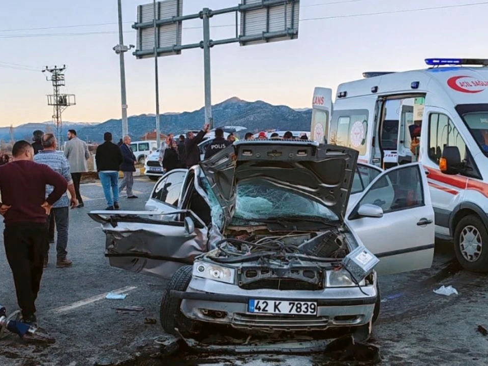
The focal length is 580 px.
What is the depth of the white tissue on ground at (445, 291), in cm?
647.7
